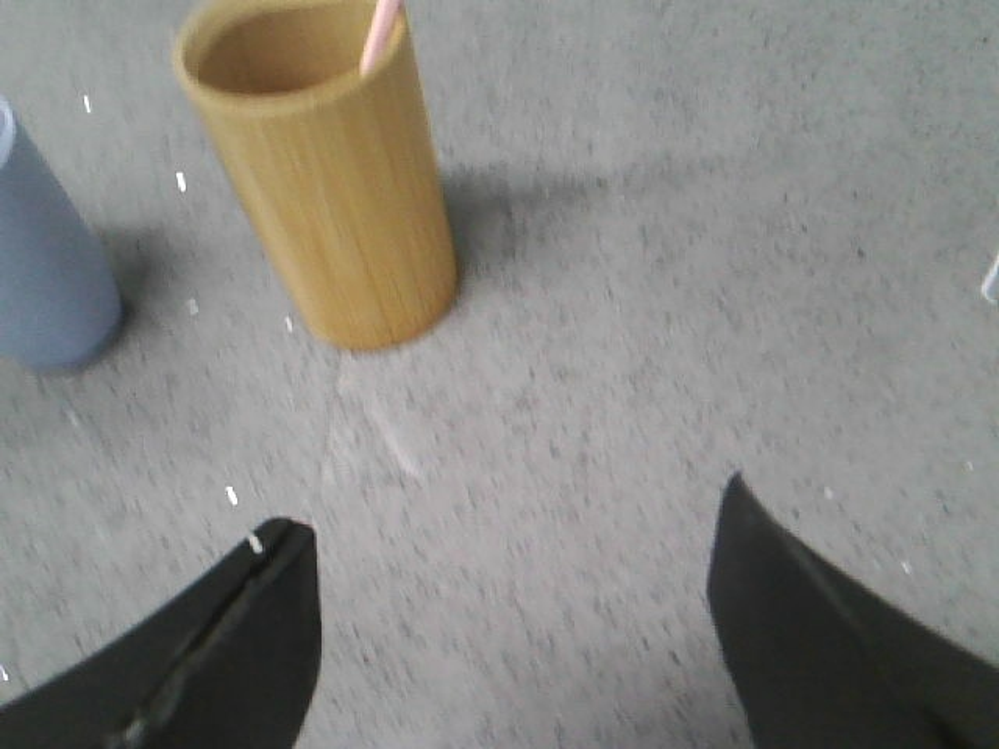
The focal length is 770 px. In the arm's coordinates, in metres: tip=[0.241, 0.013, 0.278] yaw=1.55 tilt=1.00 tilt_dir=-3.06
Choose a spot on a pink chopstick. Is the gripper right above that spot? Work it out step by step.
Pink chopstick: at (372, 50)
Where the gripper would land: below the picture
Offset right in the picture ≈ -0.048 m
Offset up in the picture ≈ 0.190 m
Picture right, in the arm's axes = (cos(yaw), sin(yaw)) = (cos(1.55), sin(1.55)) = (0.021, 1.000)
Picture up, in the arm's axes = (-sin(yaw), cos(yaw)) = (-1.000, 0.021)
Move = offset right * picture right + offset up * picture up = -0.048 * (0.021, 1.000) + 0.190 * (-1.000, 0.021) = (-0.191, -0.044) m
New position = tip + move = (0.241, 0.013) + (-0.191, -0.044) = (0.050, -0.031) m
Distance to move = sqrt((-0.191)^2 + (-0.044)^2) = 0.196 m
Lined up (within 0.02 m)? 0.196 >= 0.02, so no
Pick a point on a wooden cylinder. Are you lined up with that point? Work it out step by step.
Wooden cylinder: at (323, 147)
Where the gripper would land: below the picture
Offset right in the picture ≈ -0.067 m
Offset up in the picture ≈ 0.165 m
Picture right, in the arm's axes = (cos(yaw), sin(yaw)) = (cos(1.55), sin(1.55)) = (0.021, 1.000)
Picture up, in the arm's axes = (-sin(yaw), cos(yaw)) = (-1.000, 0.021)
Move = offset right * picture right + offset up * picture up = -0.067 * (0.021, 1.000) + 0.165 * (-1.000, 0.021) = (-0.166, -0.064) m
New position = tip + move = (0.241, 0.013) + (-0.166, -0.064) = (0.075, -0.051) m
Distance to move = sqrt((-0.166)^2 + (-0.064)^2) = 0.178 m
Lined up (within 0.02 m)? 0.178 >= 0.02, so no
